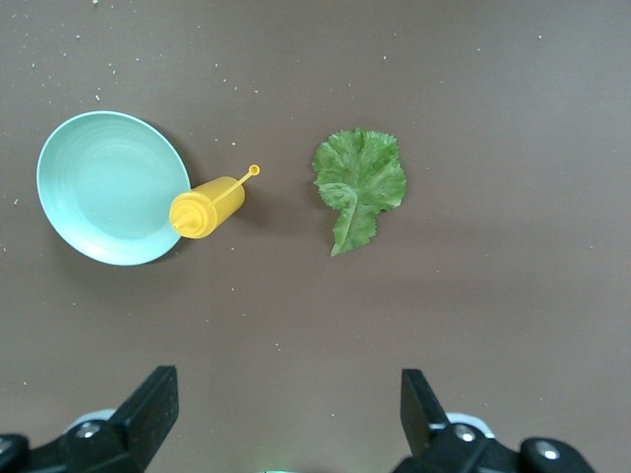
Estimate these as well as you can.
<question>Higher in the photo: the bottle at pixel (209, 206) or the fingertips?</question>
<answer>In the photo, the bottle at pixel (209, 206) appears higher than the fingertips.</answer>
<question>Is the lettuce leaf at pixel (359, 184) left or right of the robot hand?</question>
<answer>To bring the tool in line with the lettuce leaf at pixel (359, 184), nudge it right.</answer>
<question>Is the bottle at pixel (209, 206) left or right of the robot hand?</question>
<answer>To bring the tool in line with the bottle at pixel (209, 206), nudge it left.</answer>
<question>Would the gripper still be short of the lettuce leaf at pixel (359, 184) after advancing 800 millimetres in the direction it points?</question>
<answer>nope</answer>
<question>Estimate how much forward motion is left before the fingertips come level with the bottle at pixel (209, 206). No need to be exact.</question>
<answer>The forward distance from the fingertips along the tool axis to the bottle at pixel (209, 206) is 0.22 metres.</answer>
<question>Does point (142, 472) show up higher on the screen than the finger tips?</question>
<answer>Nope.</answer>
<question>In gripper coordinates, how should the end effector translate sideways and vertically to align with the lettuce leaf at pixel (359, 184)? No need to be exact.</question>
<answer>The in-plane displacement from the gripper axis to the lettuce leaf at pixel (359, 184) amounts to 0.07 metres to the right and 0.09 metres up.</answer>
